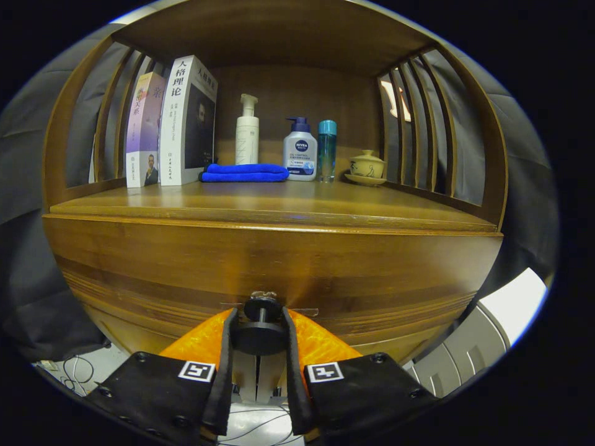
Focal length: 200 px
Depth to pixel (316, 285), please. 13.3 centimetres.
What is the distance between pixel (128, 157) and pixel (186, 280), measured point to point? 25.5 centimetres.
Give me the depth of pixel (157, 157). 26.5 centimetres.
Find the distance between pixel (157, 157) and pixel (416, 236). 37.2 centimetres.
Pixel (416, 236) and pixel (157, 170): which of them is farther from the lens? Pixel (157, 170).
